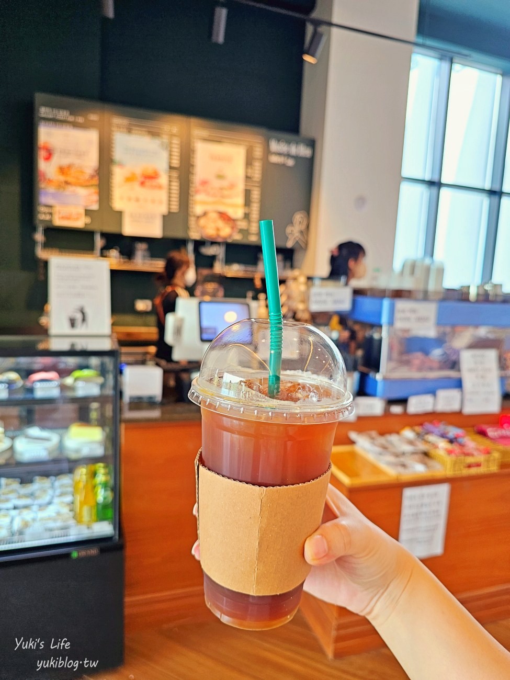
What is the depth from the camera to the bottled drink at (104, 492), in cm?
216.4
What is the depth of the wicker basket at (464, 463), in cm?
223.0
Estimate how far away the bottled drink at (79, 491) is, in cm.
218.0
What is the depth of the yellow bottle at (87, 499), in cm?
212.5
